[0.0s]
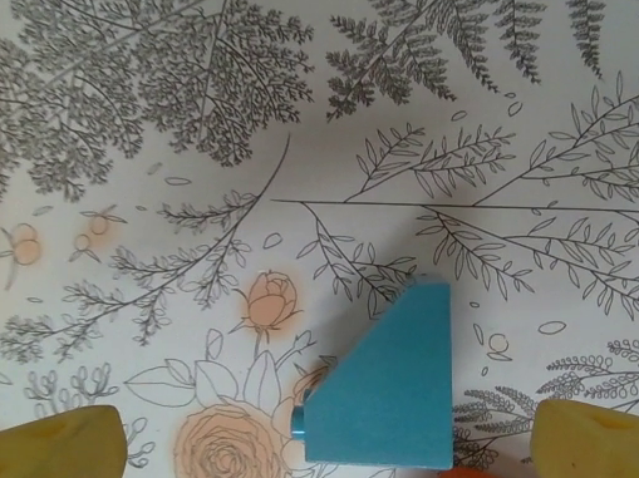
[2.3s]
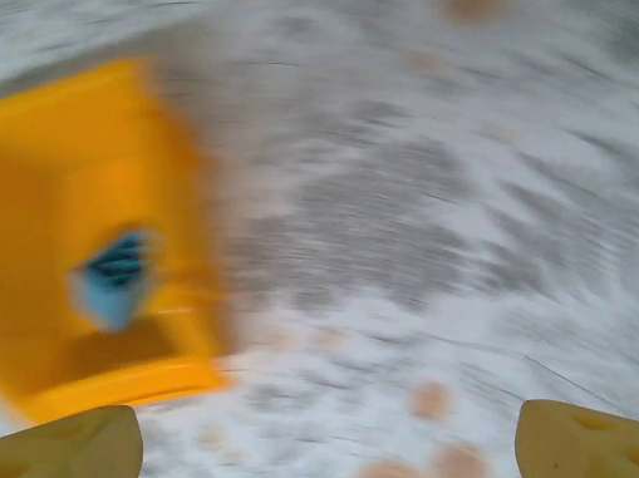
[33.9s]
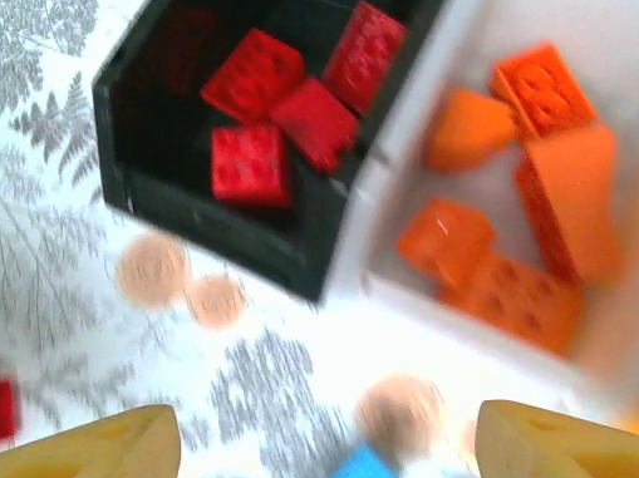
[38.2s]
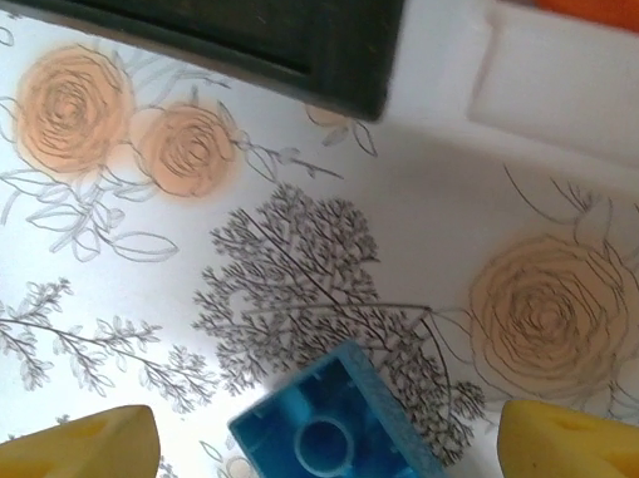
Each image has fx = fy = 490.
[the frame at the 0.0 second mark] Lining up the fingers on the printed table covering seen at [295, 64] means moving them 0.9 centimetres to the left and 5.6 centimetres up.
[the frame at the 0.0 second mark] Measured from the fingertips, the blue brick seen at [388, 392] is 3.8 centimetres away.
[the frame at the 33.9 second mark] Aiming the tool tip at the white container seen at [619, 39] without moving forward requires 13.7 centimetres to the right and 6.1 centimetres up.
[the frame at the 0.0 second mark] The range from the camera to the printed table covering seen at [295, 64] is 16.1 centimetres.
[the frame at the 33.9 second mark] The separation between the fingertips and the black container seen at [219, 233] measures 14.4 centimetres.
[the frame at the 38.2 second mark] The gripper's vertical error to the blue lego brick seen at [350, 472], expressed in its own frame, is 1.8 centimetres down.
